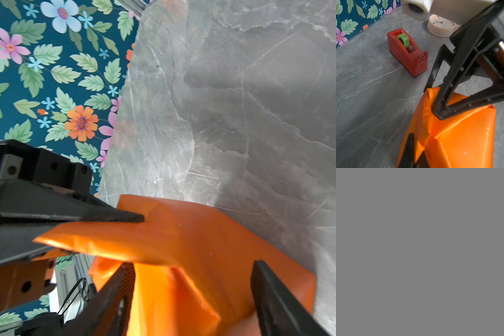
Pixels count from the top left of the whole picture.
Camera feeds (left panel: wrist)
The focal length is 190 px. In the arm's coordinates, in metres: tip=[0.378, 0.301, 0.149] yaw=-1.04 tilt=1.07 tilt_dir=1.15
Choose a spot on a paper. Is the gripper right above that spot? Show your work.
Paper: pixel (187, 285)
Going straight down, the gripper lands at: (189, 269)
Gap right in the picture ≈ 0.008 m
Gap up in the picture ≈ -0.004 m
Picture right, in the arm's axes = (cos(yaw), sin(yaw)) = (cos(-1.04), sin(-1.04)) = (0.506, -0.862)
Picture up, in the arm's axes = (-sin(yaw), cos(yaw)) = (0.862, 0.506)
Move = gap right × picture right + gap up × picture up = 0.008 × (0.506, -0.862) + (-0.004) × (0.862, 0.506) = (0.001, -0.009) m
Goal = tip + move = (0.378, 0.301) + (0.001, -0.009) = (0.379, 0.292) m
Length of the move = √(0.001² + (-0.009)²) = 0.009 m
Lined up (within 0.02 m)? 0.009 < 0.02, so yes
